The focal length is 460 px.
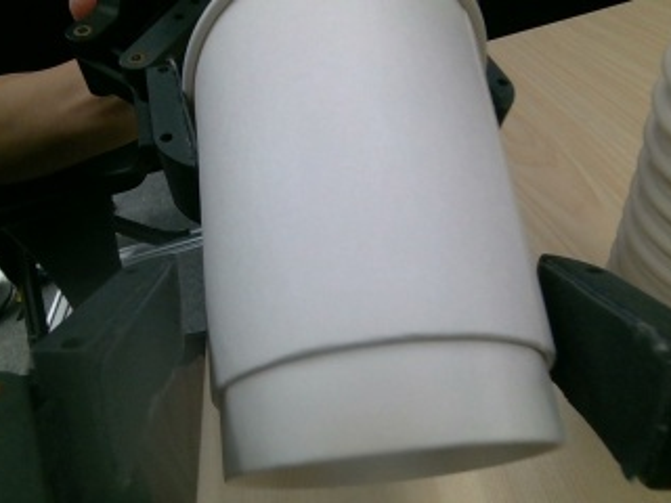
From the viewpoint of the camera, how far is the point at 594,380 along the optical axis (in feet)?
0.254

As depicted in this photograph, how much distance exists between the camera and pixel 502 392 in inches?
2.67

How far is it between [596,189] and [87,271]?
0.436 meters

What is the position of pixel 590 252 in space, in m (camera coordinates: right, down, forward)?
(0.145, 0.001, 0.265)

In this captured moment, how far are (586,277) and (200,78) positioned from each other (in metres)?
0.090

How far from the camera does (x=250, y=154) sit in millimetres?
83

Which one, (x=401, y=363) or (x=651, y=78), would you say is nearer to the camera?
(x=401, y=363)

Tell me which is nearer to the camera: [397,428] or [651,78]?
[397,428]

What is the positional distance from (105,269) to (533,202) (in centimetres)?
38.5

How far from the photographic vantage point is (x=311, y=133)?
3.14 inches

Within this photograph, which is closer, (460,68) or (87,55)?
(460,68)

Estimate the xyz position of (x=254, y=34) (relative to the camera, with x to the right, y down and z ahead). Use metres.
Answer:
(-0.016, -0.044, 0.091)

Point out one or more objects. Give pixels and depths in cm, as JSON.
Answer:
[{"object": "cup", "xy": [363, 210], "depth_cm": 7.4}]

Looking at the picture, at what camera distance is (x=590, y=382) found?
7.9cm

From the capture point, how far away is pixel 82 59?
13.2cm

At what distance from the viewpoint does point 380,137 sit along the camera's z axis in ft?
0.258

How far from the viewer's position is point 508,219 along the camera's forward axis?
8.4 cm
